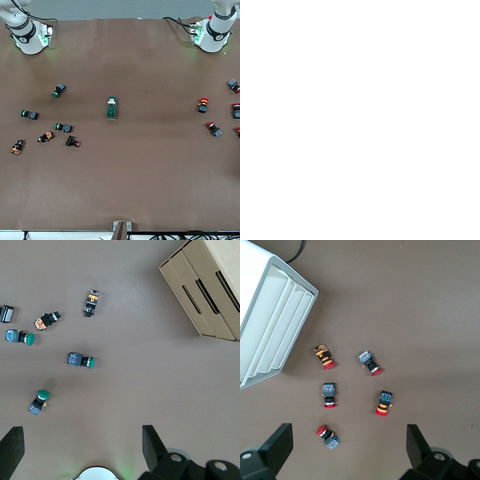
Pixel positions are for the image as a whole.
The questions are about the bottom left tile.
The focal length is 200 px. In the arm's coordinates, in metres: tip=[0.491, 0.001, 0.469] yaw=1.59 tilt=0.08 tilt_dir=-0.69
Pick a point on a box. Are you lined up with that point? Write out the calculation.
Box: at (221, 281)
Where the gripper would land: (99, 348)
Gap right in the image ≈ 0.230 m
Gap up in the image ≈ 0.154 m
Image right, in the arm's axes = (cos(yaw), sin(yaw)) = (cos(1.59), sin(1.59)) = (-0.019, 1.000)
Image up, in the arm's axes = (-sin(yaw), cos(yaw)) = (-1.000, -0.019)
Move = gap right * image right + gap up * image up = 0.230 * (-0.019, 1.000) + 0.154 * (-1.000, -0.019) = (-0.158, 0.227) m
Goal = tip + move = (0.491, 0.001) + (-0.158, 0.227) = (0.333, 0.228) m
Length of the move = sqrt((-0.158)^2 + 0.227^2) = 0.277 m
Lined up (within 0.02 m)? 0.277 >= 0.02, so no
